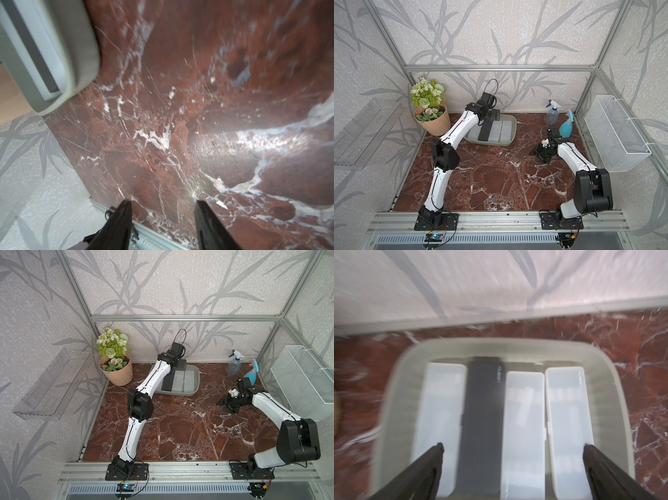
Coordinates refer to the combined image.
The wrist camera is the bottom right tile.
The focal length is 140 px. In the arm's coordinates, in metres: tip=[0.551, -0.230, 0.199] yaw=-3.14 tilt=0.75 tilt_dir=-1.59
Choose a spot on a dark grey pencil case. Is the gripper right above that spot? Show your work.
Dark grey pencil case: at (483, 410)
Spot straight below the gripper: (510, 429)
Gap right in the picture ≈ -0.047 m
Gap up in the picture ≈ 0.030 m
Picture right, in the arm's axes = (cos(yaw), sin(yaw)) = (cos(-3.14), sin(-3.14)) = (-1.000, -0.002)
Picture up, in the arm's axes = (-sin(yaw), cos(yaw)) = (0.002, -1.000)
Move = gap right × picture right + gap up × picture up = -0.047 × (-1.000, -0.002) + 0.030 × (0.002, -1.000) = (0.047, -0.030) m
Goal = tip + move = (0.551, -0.230) + (0.047, -0.030) = (0.598, -0.260) m
Distance to move = √(0.047² + (-0.030)²) = 0.056 m
Lined up (within 0.02 m)? 0.056 ≥ 0.02, so no
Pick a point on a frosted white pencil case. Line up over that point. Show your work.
Frosted white pencil case: at (440, 410)
Spot straight below the gripper: (510, 429)
Gap right in the picture ≈ -0.117 m
Gap up in the picture ≈ 0.031 m
Picture right, in the arm's axes = (cos(yaw), sin(yaw)) = (cos(-3.14), sin(-3.14)) = (-1.000, -0.002)
Picture up, in the arm's axes = (-sin(yaw), cos(yaw)) = (0.002, -1.000)
Move = gap right × picture right + gap up × picture up = -0.117 × (-1.000, -0.002) + 0.031 × (0.002, -1.000) = (0.117, -0.031) m
Goal = tip + move = (0.551, -0.230) + (0.117, -0.031) = (0.668, -0.261) m
Distance to move = √(0.117² + (-0.031)²) = 0.121 m
Lined up already (within 0.02 m)? 0.121 ≥ 0.02, so no
